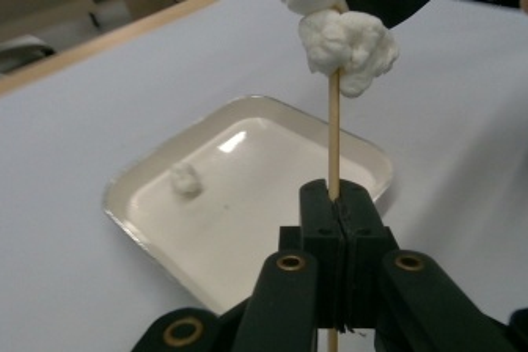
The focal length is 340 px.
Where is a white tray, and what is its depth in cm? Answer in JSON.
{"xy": [208, 233], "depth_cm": 21.6}
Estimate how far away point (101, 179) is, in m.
0.257
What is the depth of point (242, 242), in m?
0.210
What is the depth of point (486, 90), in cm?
30.2
